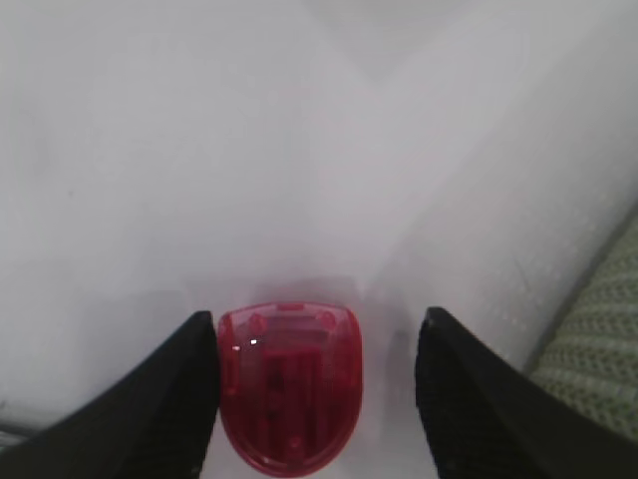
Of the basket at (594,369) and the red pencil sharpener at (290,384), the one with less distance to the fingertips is the red pencil sharpener.
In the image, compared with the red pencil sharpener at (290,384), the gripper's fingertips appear higher.
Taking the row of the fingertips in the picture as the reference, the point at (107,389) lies below it.
